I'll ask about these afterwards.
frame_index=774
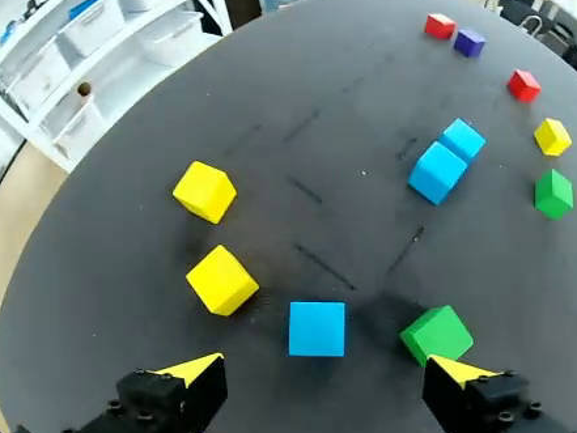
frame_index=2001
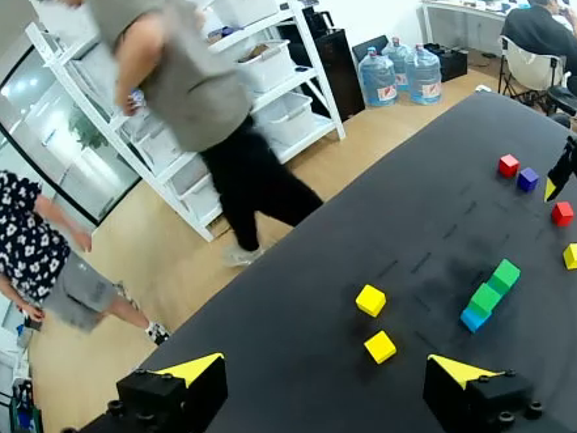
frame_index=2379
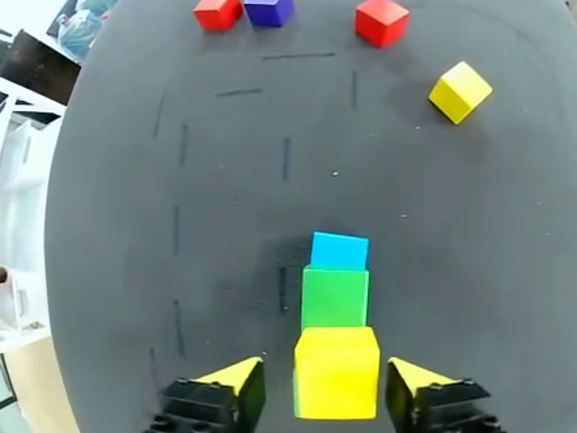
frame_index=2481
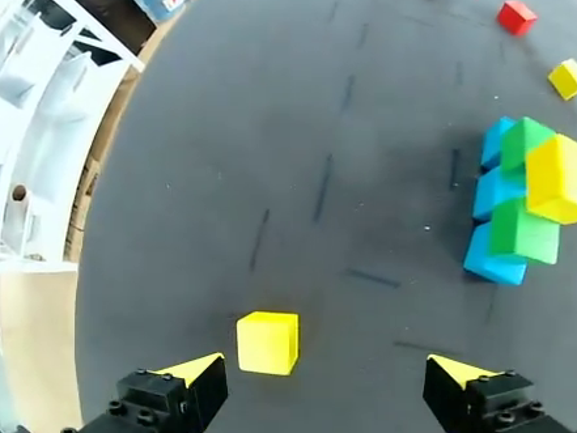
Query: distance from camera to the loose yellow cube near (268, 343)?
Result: 138 millimeters.
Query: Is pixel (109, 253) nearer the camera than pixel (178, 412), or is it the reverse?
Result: Pixel (178, 412).
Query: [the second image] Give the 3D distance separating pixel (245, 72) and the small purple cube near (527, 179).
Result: 1373 millimeters.
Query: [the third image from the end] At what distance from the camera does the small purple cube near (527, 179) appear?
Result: 352 millimeters.
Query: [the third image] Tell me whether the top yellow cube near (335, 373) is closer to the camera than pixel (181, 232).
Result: Yep.
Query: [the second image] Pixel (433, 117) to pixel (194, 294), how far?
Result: 1902 millimeters.
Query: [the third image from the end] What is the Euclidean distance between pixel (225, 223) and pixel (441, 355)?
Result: 1511 millimeters.
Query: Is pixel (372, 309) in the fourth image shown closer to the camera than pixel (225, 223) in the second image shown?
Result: Yep.
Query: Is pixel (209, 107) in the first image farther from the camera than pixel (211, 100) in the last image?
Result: Yep.
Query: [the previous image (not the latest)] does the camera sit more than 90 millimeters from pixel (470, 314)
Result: Yep.
